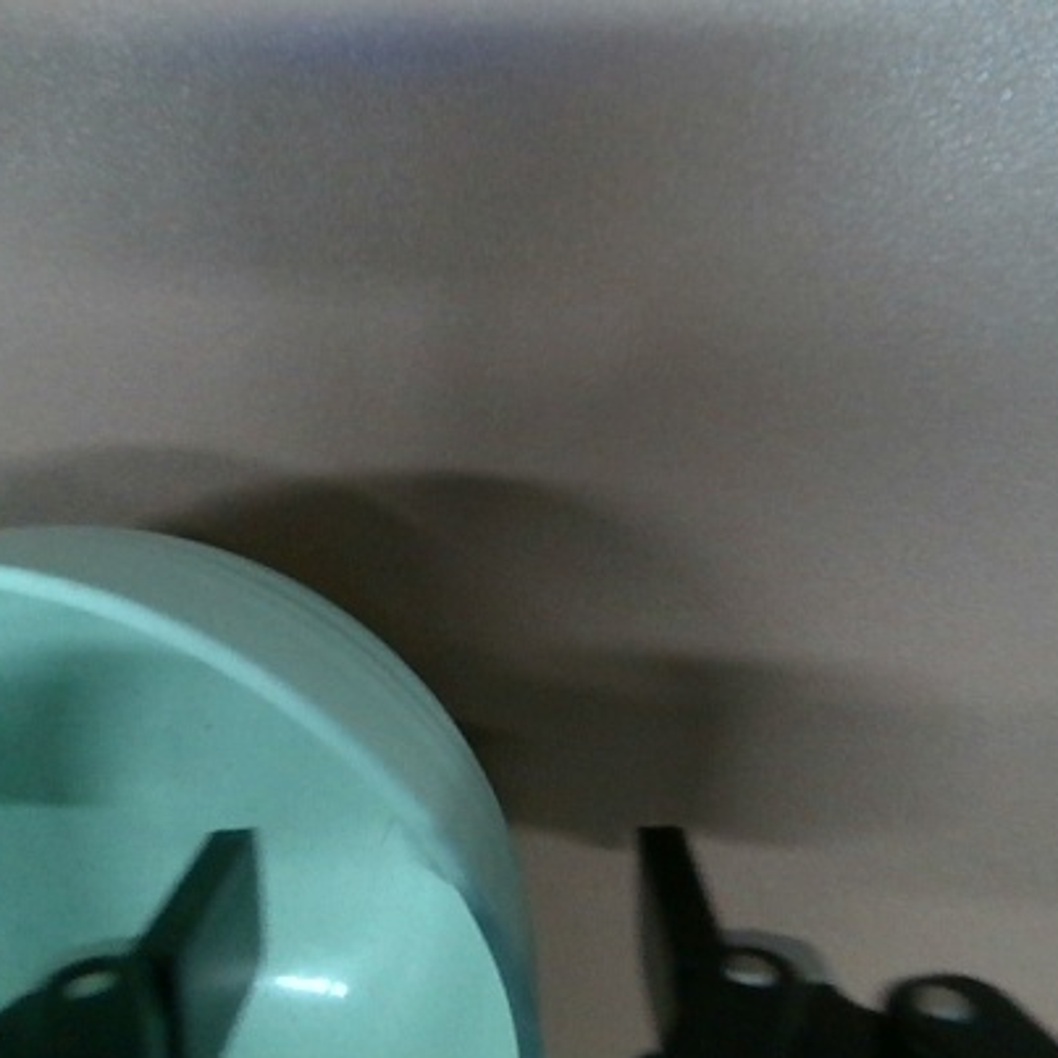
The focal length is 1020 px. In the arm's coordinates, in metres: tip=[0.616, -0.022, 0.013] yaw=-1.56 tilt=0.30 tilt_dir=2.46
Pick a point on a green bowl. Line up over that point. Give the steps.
Green bowl: at (11, 783)
Where the gripper would land: (479, 784)
Offset right in the image ≈ -0.088 m
Offset up in the image ≈ -0.003 m
Image right, in the arm's axes = (cos(yaw), sin(yaw)) = (cos(-1.56), sin(-1.56)) = (0.011, -1.000)
Image up, in the arm's axes = (-sin(yaw), cos(yaw)) = (1.000, 0.011)
Move = offset right × image right + offset up × image up = -0.088 × (0.011, -1.000) + (-0.003) × (1.000, 0.011) = (-0.004, 0.088) m
New position = tip + move = (0.616, -0.022) + (-0.004, 0.088) = (0.612, 0.066) m
Length of the move = √((-0.004)² + 0.088²) = 0.088 m
Lined up already (within 0.02 m)? 0.088 ≥ 0.02, so no
